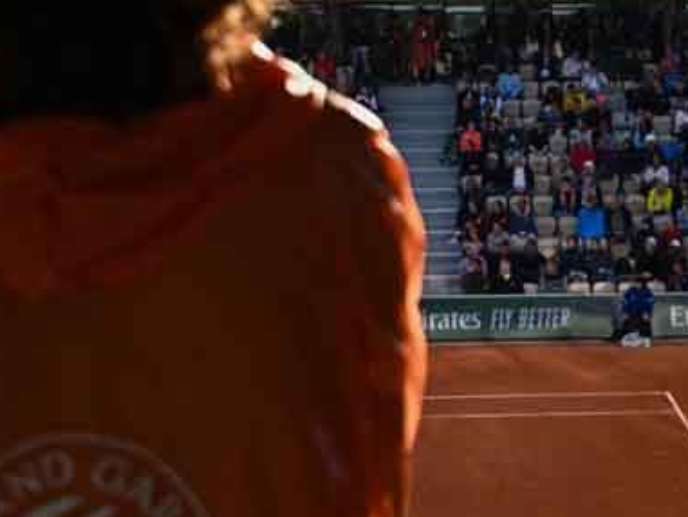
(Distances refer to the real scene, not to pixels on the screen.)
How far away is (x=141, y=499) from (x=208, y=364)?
0.45 feet

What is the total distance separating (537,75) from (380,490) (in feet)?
106

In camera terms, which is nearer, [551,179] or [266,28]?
[266,28]

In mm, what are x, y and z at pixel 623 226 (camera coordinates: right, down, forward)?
(4957, -557, 28044)

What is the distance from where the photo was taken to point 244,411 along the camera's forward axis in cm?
150

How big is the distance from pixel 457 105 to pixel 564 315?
287 inches

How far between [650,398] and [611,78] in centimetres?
1289

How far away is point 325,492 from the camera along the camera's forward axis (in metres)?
1.52

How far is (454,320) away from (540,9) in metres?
11.4

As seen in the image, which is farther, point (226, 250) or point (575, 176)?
point (575, 176)

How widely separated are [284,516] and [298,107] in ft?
1.25

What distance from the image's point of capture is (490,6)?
35.6 metres

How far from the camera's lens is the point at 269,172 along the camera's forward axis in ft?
4.88

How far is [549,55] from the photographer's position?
34.1 meters

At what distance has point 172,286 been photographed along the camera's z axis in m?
1.48

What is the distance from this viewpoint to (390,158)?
1527 millimetres

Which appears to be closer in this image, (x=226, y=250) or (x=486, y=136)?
(x=226, y=250)

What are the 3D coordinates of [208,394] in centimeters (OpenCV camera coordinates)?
(-12, 12, 149)

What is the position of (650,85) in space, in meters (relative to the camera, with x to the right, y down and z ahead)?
(6.19, -3.48, 31.82)

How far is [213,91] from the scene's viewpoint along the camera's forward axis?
5.07 feet

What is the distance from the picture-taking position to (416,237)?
1.54 metres
